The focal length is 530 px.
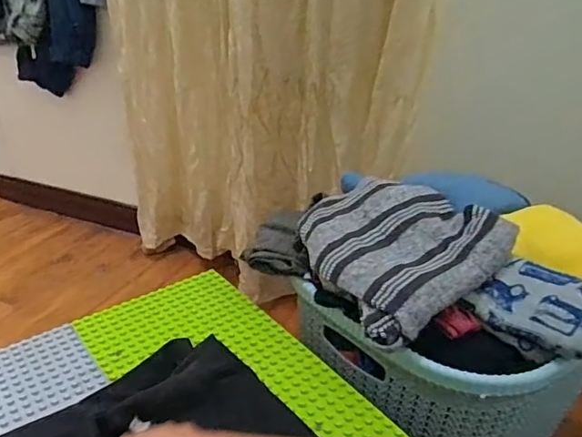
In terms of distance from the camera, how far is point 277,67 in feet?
3.667

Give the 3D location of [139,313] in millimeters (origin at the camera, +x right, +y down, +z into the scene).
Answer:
(-233, 146, 776)

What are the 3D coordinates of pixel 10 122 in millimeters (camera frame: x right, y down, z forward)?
(-869, -292, 1607)

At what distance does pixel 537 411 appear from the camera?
2.446 feet

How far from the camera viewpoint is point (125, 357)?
2.250 feet

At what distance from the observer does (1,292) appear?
128.6cm

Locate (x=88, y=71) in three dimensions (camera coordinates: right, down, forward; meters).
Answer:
(-0.524, -0.367, 1.385)

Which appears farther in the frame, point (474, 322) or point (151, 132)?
point (151, 132)

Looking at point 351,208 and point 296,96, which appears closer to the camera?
point 351,208

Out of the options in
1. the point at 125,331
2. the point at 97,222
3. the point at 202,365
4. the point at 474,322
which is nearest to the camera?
the point at 202,365

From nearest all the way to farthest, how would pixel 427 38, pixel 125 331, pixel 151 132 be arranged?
pixel 125 331
pixel 427 38
pixel 151 132

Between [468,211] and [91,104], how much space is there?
3.492 ft

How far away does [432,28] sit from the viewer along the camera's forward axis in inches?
36.96

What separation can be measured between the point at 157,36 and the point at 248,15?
29.6cm

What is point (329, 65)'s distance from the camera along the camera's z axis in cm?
107.2

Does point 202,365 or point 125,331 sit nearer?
point 202,365

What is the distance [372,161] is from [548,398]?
51.9 cm

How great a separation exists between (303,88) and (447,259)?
53.0 cm

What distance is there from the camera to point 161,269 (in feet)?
4.658

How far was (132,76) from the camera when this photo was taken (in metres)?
1.277

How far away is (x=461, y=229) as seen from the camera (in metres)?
0.747

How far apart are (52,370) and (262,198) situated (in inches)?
25.54

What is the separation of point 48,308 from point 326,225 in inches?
32.84
